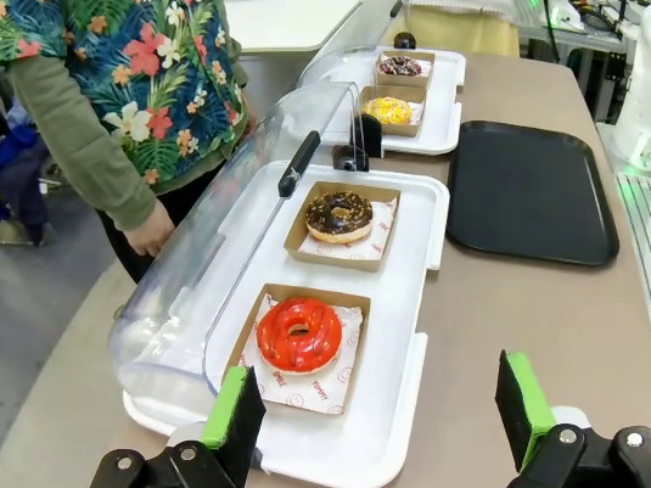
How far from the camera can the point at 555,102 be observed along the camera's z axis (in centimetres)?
84.0

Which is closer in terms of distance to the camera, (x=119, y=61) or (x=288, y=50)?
(x=119, y=61)

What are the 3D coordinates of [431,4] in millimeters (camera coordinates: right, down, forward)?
(412, -950, 1537)

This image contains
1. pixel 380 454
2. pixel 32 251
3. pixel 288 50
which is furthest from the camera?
pixel 32 251

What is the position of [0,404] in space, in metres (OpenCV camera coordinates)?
(-1.324, 0.653, 1.361)

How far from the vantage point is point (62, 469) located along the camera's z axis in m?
1.181

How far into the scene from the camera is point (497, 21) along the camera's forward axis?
59.23 inches

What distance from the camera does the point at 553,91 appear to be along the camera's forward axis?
34.57 inches

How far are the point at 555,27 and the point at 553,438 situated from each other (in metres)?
1.963

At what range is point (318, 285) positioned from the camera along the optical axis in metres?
0.550

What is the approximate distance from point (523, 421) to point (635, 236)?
84.4 centimetres

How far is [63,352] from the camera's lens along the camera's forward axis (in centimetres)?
153.5

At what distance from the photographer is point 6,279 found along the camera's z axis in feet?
6.154

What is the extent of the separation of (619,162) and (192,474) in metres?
1.121

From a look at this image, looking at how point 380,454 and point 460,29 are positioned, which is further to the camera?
point 460,29

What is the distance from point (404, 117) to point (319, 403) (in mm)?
548

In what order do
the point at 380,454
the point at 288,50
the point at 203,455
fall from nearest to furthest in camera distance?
the point at 203,455
the point at 380,454
the point at 288,50

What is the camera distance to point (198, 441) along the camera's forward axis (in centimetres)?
10.0

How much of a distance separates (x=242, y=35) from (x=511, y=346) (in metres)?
1.240

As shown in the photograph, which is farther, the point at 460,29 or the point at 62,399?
the point at 460,29

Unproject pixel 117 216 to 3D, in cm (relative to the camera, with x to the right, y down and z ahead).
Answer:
(-33.8, -4.4, 66.2)

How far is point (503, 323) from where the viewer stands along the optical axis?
0.487 meters

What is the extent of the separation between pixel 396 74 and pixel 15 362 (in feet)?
5.971
